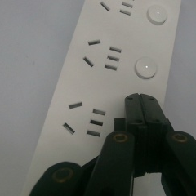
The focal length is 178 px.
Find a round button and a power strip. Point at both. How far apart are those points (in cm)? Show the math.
Round button: at (145, 66), depth ≈ 12.0 cm
Power strip: at (109, 82), depth ≈ 11.5 cm
Offset across the image ≈ 2.6 cm
Depth offset = 12.0 - 11.5 = 0.5 cm
Total distance = √(offset across the image² + depth offset²) = √(2.6² + 0.5²) = 2.6 cm
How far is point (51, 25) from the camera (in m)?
0.147
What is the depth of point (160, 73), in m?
0.123
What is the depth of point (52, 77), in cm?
13.8
